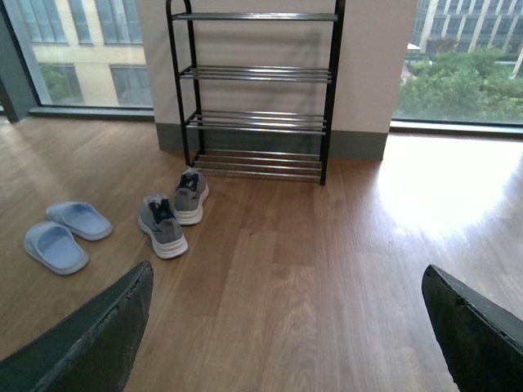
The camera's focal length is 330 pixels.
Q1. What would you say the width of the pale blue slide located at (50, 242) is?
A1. 104 mm

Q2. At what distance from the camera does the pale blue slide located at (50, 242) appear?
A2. 827 mm

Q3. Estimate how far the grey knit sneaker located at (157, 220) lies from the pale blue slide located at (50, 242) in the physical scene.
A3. 287 mm

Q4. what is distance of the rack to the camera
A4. 1263 mm

